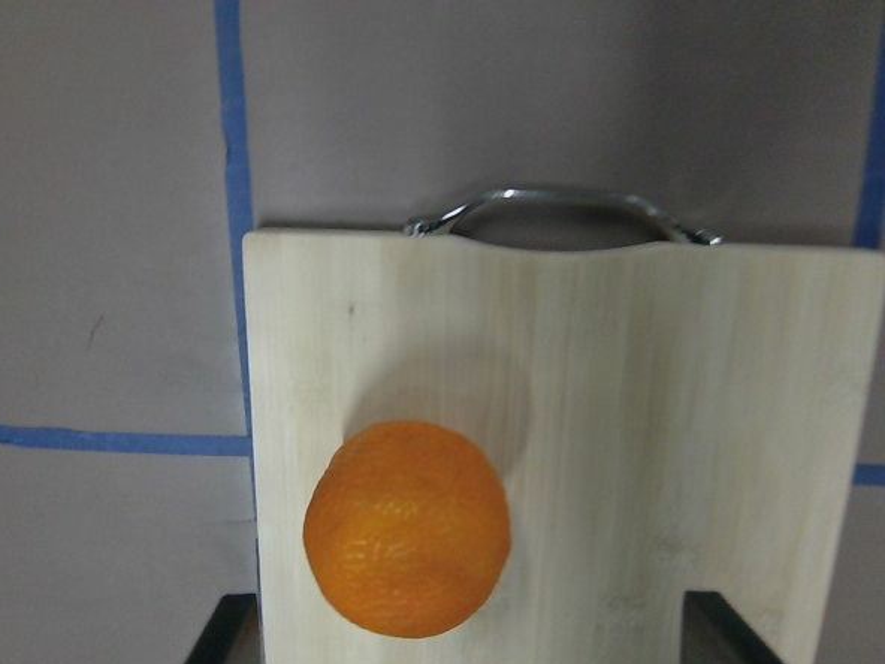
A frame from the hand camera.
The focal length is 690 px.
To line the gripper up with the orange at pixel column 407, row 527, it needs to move 14 millimetres left.
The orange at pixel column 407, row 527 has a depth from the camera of 223 millimetres.
